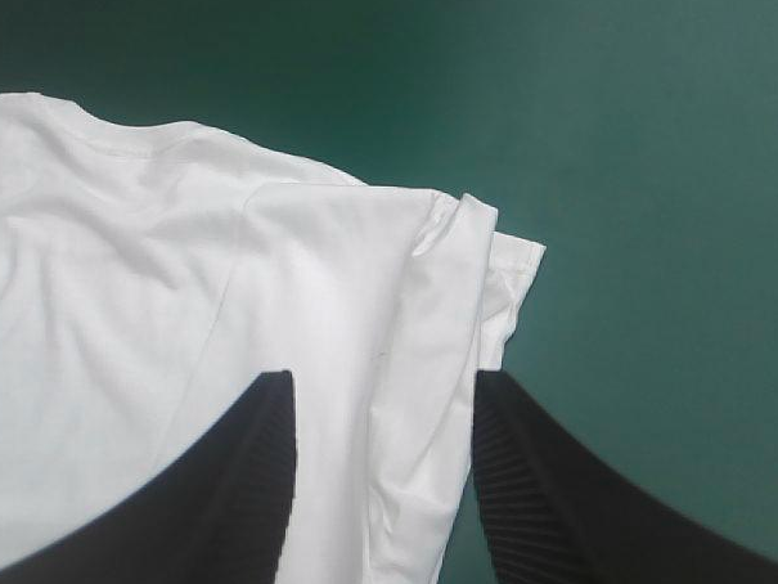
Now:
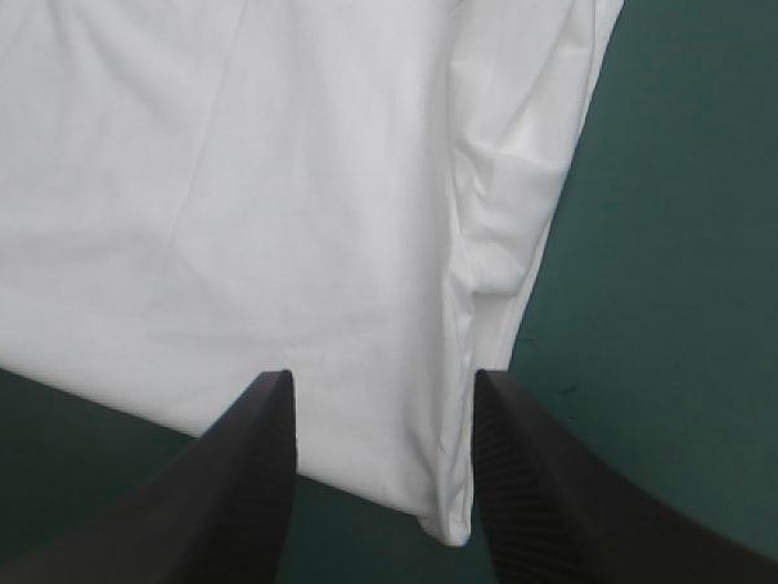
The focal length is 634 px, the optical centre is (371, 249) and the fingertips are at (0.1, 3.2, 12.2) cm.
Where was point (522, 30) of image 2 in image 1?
[424, 390]
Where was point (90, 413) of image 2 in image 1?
out of view
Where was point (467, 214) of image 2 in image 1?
[376, 548]
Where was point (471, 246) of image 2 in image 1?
[378, 576]
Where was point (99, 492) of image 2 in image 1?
out of view
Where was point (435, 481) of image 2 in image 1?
out of view
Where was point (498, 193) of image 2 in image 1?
[402, 530]
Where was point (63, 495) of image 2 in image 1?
out of view
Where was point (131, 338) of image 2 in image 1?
out of view
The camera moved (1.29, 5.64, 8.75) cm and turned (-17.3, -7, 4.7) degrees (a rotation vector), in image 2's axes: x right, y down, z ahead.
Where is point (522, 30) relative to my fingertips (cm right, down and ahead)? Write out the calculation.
In image 1: (424, 390)
Lens distortion: small
With the camera's turn undone = (424, 390) rotated by (17.3, 7, -4.7) degrees = (505, 189)
Parallax in y = 189 - 30 = 159 px
Pixels from centre = 189 - 249 = -60 px
Depth = (focal length * move down - pixels from centre * move ahead) / parallax = (634 * 5.64 - (-60) * 8.75) / 159 = (3575.76 - (-525)) / 159 = 4100.76 / 159 = 25.8 cm
Right of the camera = (x - centre x) * depth / focal length = (522 - 371) * 25.8 / 634 = 6.1 cm
Down from the camera = (y - centre y) * depth / focal length = (30 - 249) * 25.8 / 634 = -8.9 cm
Offset = (right, down, depth) - fingertips = (6.1, -8.9, 25.8) - (0.1, 3.2, 12.2) = (6.0, -12.1, 13.6) cm
If I closed now, would that point be between the fingertips? no
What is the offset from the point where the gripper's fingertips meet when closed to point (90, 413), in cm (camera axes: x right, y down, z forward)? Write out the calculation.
In image 1: out of view, so can't triangulate
Depth by eye ≈ 28.6 cm
Right of the camera ≈ -12.5 cm
Down from the camera ≈ 7.3 cm
Offset = (right, down, depth) - fingertips = (-12.5, 7.3, 28.6) - (0.1, 3.2, 12.2) = (-12.6, 4.1, 16.4) cm
If I closed now, would that point be between the fingertips? no
